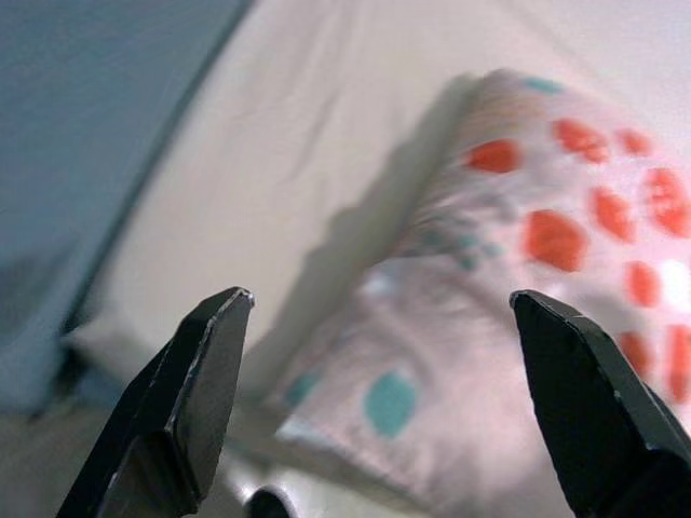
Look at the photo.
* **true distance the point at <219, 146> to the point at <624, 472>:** 461 millimeters
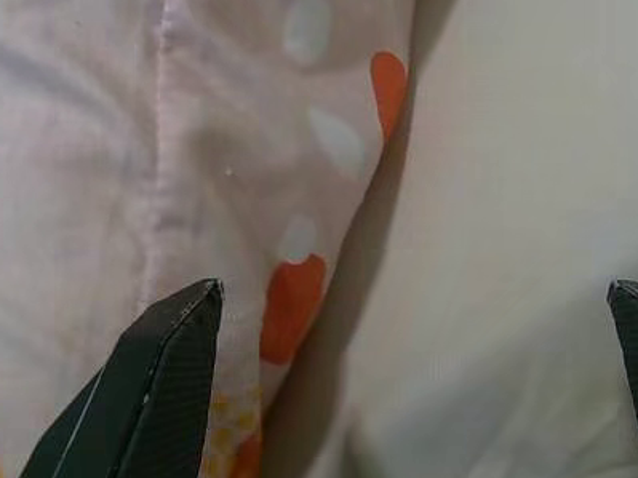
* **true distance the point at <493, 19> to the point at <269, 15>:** 103 millimeters
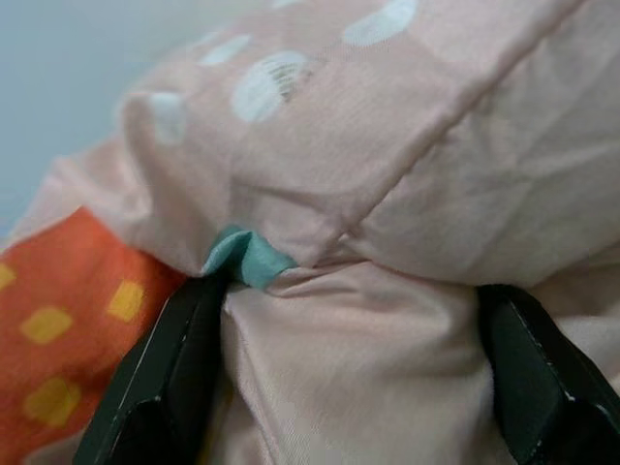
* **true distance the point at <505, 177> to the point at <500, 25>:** 25 millimeters
